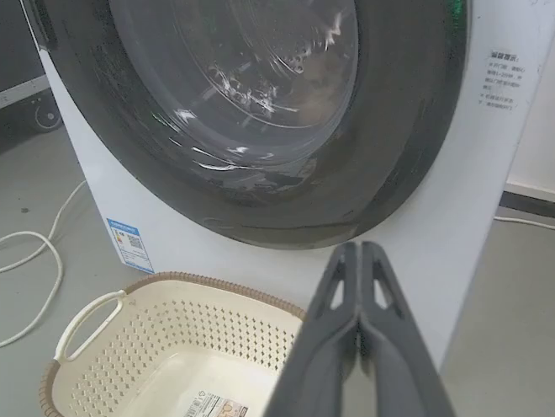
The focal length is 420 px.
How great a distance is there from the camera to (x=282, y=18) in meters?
0.441

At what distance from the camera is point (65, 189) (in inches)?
44.26

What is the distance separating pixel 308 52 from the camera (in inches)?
17.63

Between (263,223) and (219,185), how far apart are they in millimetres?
71

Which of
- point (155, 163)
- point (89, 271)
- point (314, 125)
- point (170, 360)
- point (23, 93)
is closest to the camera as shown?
point (314, 125)

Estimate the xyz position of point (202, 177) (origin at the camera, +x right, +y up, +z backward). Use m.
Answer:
(-0.090, 0.037, -0.531)

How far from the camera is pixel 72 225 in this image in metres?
0.995

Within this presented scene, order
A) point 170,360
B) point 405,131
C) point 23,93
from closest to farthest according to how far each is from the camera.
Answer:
point 405,131, point 170,360, point 23,93

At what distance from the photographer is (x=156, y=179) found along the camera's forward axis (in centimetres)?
57.0

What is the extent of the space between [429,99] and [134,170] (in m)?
0.408

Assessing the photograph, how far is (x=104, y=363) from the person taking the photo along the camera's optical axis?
0.586 meters

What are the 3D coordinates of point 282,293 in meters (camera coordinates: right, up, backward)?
(0.009, -0.132, -0.640)

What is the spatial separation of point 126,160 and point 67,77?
4.55 inches

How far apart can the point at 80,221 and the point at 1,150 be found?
50.7 cm

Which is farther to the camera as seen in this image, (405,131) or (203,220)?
(203,220)

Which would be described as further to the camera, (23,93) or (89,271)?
(23,93)

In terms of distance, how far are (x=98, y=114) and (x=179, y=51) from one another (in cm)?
12.9

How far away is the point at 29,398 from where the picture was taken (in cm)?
65.2

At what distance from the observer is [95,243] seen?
3.059ft

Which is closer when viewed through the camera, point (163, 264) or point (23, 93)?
point (163, 264)

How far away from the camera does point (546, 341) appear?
2.086 ft

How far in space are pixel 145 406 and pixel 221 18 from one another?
0.533 m

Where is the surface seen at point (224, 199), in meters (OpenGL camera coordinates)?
(-0.064, 0.011, -0.524)
